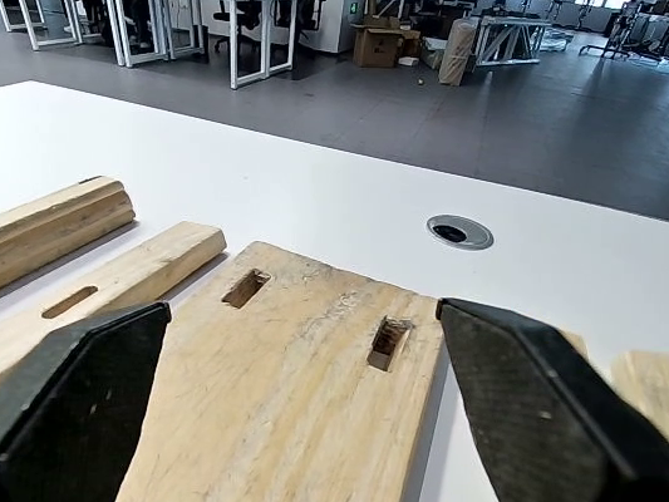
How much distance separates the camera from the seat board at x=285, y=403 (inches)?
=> 6.3
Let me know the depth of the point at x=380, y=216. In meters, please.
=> 0.366
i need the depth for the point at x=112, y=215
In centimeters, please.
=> 29.1
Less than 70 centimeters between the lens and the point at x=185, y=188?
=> yes
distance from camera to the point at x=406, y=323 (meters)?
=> 0.212
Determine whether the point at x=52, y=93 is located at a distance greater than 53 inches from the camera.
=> no
